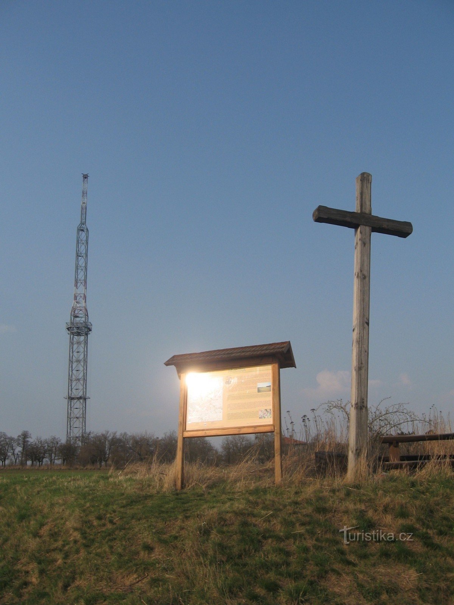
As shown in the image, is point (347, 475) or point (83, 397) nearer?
point (347, 475)

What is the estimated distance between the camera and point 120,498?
10086mm

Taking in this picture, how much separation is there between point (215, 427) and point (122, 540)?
3.61 metres

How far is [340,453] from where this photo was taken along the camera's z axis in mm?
11469

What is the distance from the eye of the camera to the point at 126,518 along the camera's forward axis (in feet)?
29.6

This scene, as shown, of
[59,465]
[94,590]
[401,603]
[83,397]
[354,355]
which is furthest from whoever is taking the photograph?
[83,397]

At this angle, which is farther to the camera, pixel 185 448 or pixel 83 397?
pixel 83 397

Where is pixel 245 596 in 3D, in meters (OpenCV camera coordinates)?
(0.23, 3.68, 6.30)

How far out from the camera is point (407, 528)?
7.37 m

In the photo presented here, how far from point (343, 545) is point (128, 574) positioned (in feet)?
10.3

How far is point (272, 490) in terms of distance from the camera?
957 centimetres

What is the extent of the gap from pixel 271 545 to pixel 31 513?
216 inches

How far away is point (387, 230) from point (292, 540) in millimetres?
7235

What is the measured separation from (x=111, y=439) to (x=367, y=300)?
149ft

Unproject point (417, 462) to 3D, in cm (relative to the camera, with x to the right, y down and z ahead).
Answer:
(394, 330, 1042)

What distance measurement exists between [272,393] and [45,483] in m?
6.27

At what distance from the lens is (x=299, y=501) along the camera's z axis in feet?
28.3

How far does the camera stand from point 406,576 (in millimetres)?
6285

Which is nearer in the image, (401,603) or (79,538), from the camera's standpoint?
(401,603)

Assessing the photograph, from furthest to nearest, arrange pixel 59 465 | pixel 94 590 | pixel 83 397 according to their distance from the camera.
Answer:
pixel 83 397 → pixel 59 465 → pixel 94 590

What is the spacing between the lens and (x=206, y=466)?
12.7 meters

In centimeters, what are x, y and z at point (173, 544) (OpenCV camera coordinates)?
(-82, 373, 777)

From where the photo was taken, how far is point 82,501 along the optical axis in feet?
33.4
